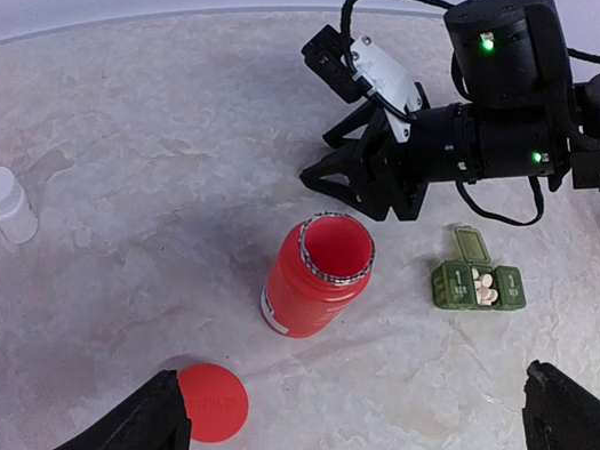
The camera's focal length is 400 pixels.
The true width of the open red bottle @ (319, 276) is 49 millimetres.
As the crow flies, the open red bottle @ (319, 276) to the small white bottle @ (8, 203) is 213 millimetres.
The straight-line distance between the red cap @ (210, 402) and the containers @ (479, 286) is 235 millimetres.
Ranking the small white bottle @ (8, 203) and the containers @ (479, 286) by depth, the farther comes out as the containers.
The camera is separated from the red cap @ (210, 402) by 214 millimetres.
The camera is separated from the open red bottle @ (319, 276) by 197 millimetres.
